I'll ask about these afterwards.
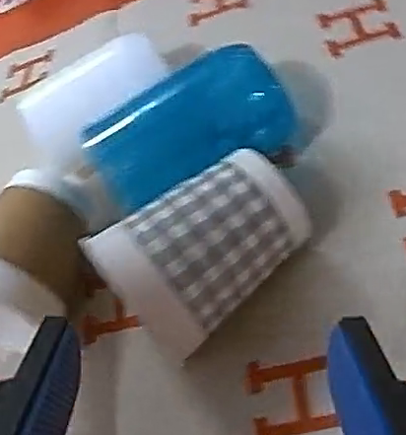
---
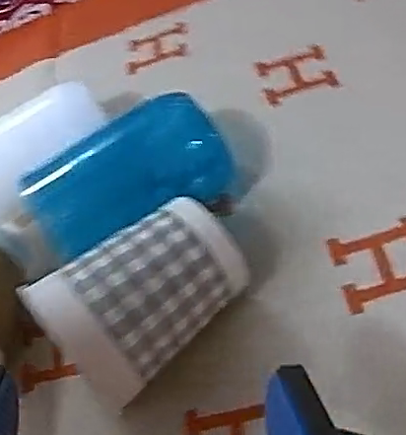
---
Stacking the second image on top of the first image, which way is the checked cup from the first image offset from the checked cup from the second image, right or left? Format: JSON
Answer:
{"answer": "right"}
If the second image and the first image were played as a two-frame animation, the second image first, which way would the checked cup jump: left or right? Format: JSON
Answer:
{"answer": "right"}
